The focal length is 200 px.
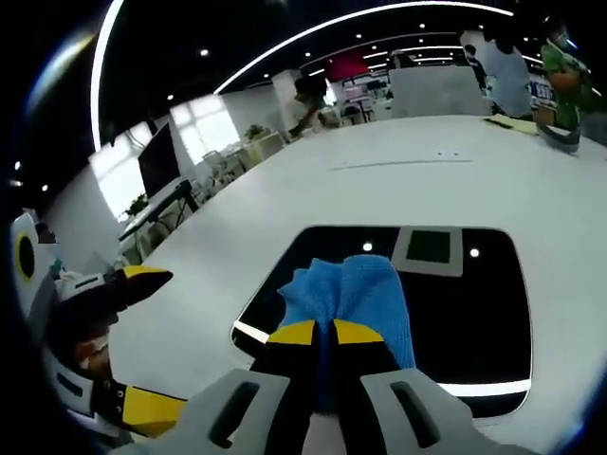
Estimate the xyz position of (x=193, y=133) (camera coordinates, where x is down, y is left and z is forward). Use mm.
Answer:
(-2369, 2857, 3627)

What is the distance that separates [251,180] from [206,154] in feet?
11.776

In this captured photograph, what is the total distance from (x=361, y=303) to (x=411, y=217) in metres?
0.128

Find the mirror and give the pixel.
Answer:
(474,313)

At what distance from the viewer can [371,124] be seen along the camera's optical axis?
0.721 m

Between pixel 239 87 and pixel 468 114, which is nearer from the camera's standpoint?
pixel 468 114

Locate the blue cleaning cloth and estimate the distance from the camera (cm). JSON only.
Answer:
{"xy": [351, 294], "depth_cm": 11.9}

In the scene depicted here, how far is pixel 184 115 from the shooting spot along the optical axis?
10.989 feet

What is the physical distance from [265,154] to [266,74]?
338.4 centimetres

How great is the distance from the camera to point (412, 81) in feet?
2.097

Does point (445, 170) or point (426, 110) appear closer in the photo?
point (445, 170)

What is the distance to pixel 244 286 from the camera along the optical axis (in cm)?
20.3

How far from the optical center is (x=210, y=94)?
3700 millimetres

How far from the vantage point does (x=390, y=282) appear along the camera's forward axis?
11.8 cm

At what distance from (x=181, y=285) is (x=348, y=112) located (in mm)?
4709

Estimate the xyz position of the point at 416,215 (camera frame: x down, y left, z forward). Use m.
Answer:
(-0.020, -0.109, 0.197)

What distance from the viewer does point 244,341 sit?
139 mm

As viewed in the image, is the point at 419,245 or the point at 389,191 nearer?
the point at 419,245

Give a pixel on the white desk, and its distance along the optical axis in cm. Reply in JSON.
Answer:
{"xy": [398, 180], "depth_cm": 27.0}

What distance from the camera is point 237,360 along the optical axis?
131mm
